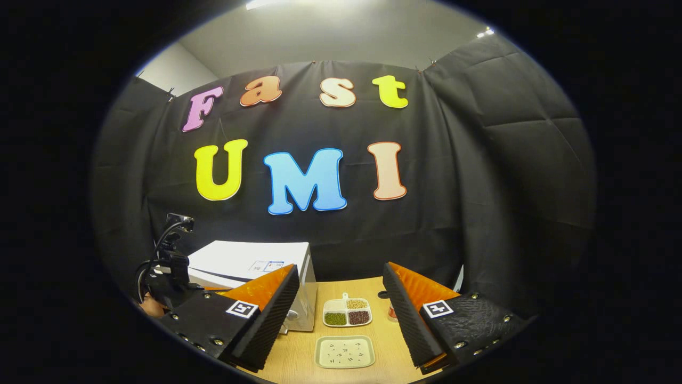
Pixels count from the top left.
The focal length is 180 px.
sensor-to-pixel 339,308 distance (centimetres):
46
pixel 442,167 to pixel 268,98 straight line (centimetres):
93
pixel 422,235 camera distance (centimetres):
73
